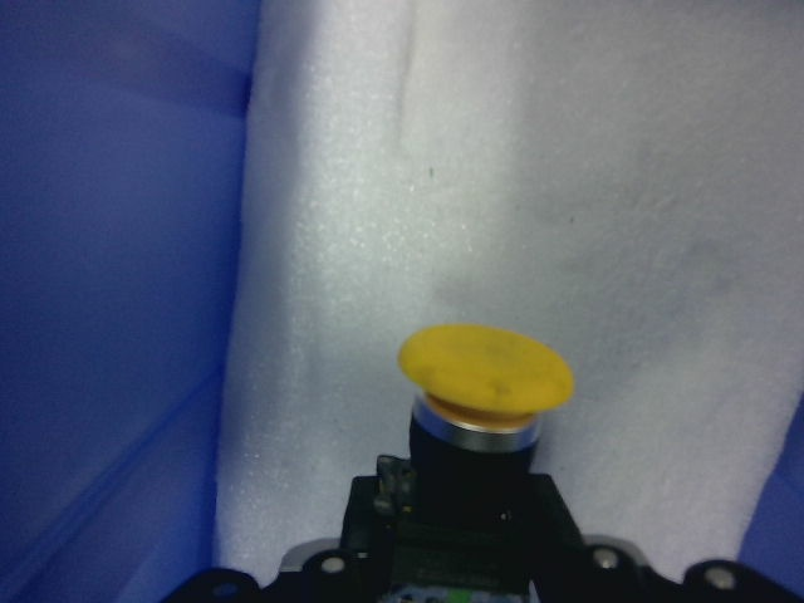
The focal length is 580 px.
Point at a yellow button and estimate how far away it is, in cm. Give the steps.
Position in the image: (486, 369)
Edge pixels: (400, 352), (571, 386)
Apparent size = √((571 − 400)² + (386 − 352)²) = 174 px
True size ≈ 4.5 cm
Depth = focal length × true size ÷ apparent size = 580 × 4.5 ÷ 174 = 15.0 cm
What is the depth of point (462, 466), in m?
0.13
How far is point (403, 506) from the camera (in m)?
0.14
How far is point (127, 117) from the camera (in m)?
0.10
